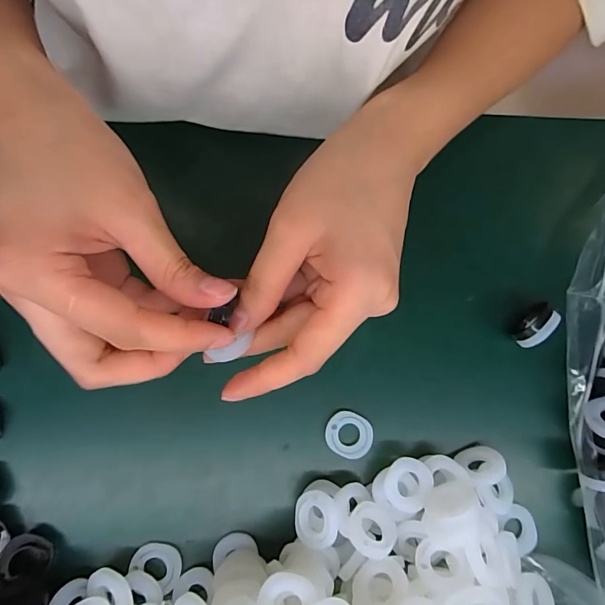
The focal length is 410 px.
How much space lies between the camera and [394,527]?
0.216m

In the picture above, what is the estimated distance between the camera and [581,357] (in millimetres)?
237

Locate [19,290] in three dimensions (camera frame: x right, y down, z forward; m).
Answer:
(-0.094, -0.004, 0.137)

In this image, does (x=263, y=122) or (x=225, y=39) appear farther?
(x=263, y=122)

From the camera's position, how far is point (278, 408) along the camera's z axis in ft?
0.809

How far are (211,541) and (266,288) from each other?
0.501 feet

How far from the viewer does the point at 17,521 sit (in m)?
0.228

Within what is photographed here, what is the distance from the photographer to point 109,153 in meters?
0.161

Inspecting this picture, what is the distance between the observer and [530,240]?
276mm

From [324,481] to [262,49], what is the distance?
0.715ft

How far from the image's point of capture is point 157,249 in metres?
0.164

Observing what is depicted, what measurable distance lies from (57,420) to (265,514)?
0.130 m

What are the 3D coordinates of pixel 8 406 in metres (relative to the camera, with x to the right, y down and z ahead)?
(-0.166, 0.058, 0.232)

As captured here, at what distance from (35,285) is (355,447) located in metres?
0.182

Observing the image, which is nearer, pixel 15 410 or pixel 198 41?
pixel 198 41

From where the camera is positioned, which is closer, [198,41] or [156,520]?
[198,41]

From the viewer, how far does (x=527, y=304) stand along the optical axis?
25.6 cm

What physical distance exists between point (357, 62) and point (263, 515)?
0.772ft

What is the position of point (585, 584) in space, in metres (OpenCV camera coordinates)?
(0.151, 0.150, 0.219)

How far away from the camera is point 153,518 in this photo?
230 millimetres

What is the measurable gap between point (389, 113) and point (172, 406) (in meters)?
0.196
